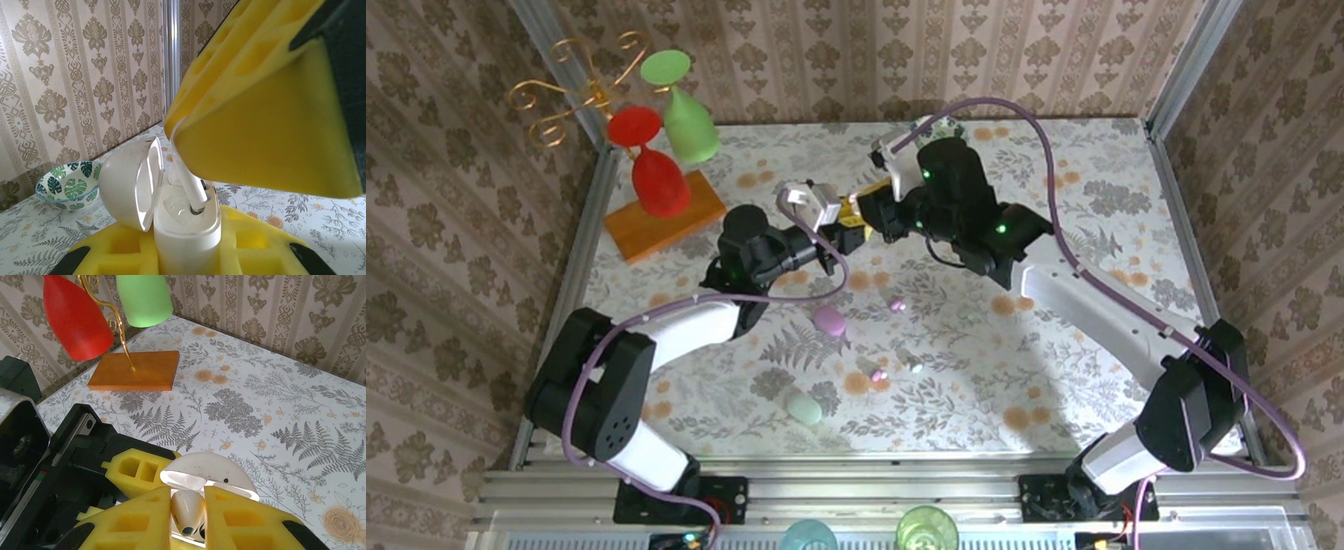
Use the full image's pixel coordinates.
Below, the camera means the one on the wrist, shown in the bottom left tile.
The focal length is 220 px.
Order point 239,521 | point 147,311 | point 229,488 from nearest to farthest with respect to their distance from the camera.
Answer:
point 239,521 → point 229,488 → point 147,311

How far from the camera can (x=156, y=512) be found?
0.070 metres

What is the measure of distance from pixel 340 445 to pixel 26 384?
1.436 ft

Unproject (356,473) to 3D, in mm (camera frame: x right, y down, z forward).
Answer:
(266, 95, 343)

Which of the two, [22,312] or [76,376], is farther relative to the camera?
[76,376]

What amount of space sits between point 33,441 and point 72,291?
11.60 inches

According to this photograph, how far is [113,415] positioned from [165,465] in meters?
0.398

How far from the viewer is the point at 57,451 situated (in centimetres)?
12.7

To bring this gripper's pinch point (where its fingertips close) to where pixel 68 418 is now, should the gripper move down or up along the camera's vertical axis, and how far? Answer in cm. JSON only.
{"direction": "up", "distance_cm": 3.1}

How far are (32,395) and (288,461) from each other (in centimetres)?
37.6

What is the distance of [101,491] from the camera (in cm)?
14.5

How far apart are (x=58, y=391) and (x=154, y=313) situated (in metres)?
0.375

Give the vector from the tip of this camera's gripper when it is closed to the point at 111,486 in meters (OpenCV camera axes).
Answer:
(-0.043, 0.007, 0.034)

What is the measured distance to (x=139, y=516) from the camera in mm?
71

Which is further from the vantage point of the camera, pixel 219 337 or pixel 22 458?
pixel 219 337

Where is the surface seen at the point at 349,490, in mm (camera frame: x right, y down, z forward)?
(247, 117, 330)

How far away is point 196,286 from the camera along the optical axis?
0.593 m

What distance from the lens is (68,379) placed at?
66.5 cm

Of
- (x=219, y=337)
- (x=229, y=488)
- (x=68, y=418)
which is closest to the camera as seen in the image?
(x=229, y=488)

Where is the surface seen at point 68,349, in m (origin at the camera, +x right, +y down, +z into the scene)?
(-0.180, -0.097, 0.343)

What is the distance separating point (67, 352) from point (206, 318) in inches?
16.73

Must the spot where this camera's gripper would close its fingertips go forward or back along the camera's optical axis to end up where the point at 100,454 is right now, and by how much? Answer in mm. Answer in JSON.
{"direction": "forward", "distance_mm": 28}

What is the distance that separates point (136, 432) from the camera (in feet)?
1.498

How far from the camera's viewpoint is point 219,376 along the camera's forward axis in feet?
1.691

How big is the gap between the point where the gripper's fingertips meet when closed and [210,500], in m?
0.019

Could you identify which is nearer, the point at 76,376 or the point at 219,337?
the point at 219,337

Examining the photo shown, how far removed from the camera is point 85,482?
13.0cm
